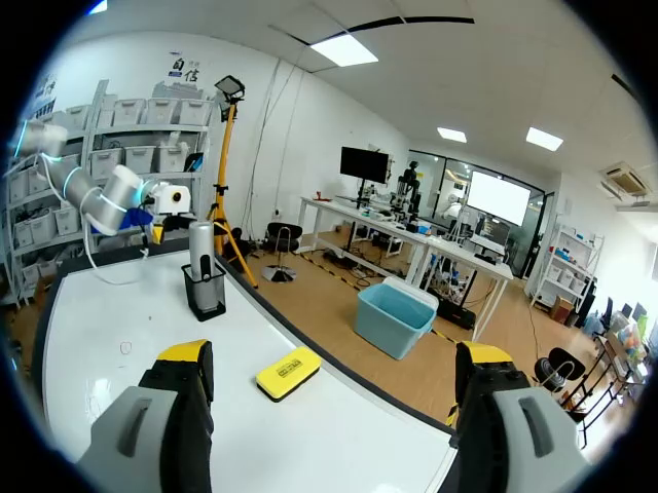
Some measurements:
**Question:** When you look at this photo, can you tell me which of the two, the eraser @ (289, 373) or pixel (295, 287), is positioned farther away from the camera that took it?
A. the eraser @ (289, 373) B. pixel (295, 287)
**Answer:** B. pixel (295, 287)

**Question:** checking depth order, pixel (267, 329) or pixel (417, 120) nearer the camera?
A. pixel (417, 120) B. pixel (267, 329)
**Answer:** B. pixel (267, 329)

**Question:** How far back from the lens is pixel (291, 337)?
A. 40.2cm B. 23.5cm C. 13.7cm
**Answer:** A. 40.2cm

